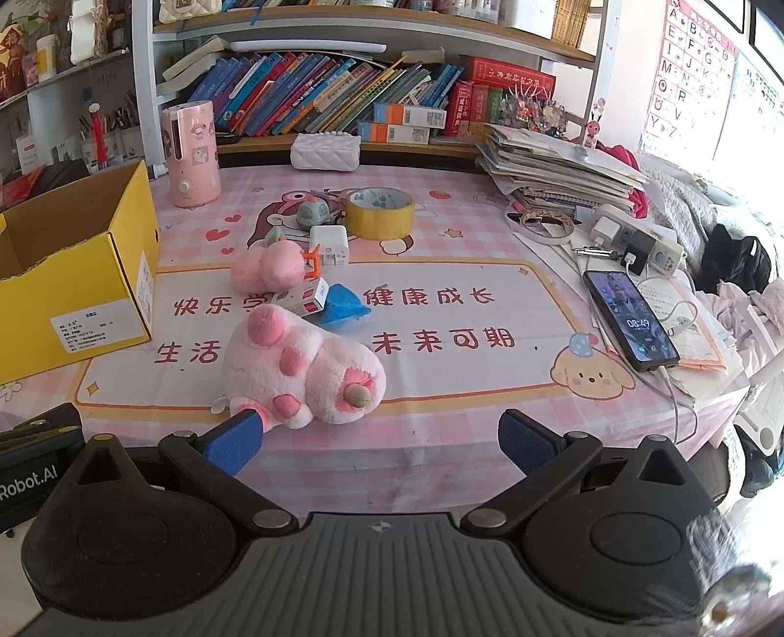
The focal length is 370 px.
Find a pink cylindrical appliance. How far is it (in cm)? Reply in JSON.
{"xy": [191, 152], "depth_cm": 44.4}
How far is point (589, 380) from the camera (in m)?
0.301
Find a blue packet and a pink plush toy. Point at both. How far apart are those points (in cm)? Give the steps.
Blue packet: pixel (342, 306), depth ~ 31.4 cm
Pink plush toy: pixel (304, 372), depth ~ 21.4 cm
Gap across the image ~ 4.6 cm
Depth gap = 31.4 - 21.4 = 10.0 cm
Total distance = sqrt(gap across the image**2 + depth gap**2) = sqrt(4.6**2 + 10.0**2) = 11.0 cm
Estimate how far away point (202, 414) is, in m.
0.248
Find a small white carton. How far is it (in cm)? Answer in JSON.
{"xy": [304, 297], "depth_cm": 30.4}
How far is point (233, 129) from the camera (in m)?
0.653
